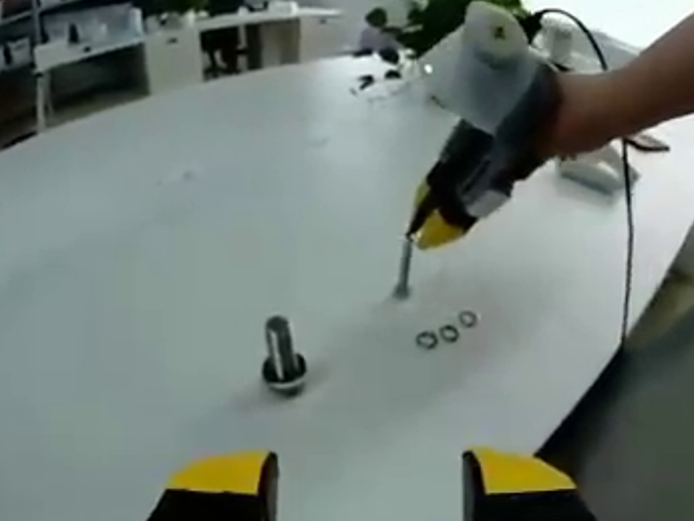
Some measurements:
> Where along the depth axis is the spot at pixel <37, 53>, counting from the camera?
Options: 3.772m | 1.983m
1.983m
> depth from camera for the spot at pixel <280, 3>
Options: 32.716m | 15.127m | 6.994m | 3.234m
3.234m
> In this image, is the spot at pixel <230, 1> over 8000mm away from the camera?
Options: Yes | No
No
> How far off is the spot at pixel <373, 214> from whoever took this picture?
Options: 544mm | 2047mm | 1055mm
544mm
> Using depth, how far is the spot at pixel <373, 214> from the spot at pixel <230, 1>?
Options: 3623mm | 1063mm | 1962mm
3623mm
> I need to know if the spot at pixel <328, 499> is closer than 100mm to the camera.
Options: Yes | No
No
